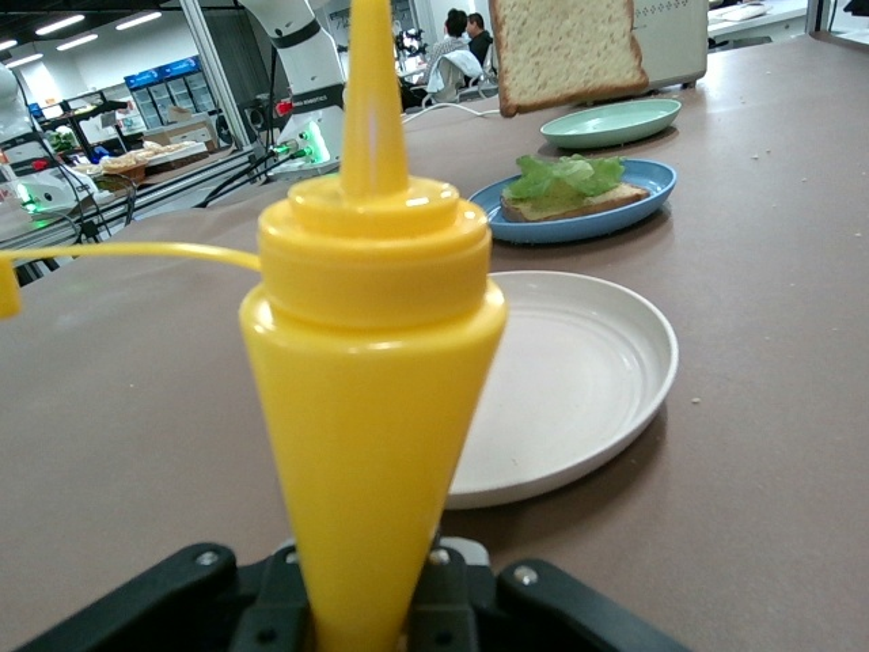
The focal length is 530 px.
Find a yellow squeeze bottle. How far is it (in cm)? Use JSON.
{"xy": [375, 315], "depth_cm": 6.9}
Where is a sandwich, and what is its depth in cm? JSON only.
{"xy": [572, 186], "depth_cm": 48.3}
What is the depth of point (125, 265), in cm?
73.3
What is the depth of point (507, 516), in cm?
20.9
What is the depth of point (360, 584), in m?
0.095
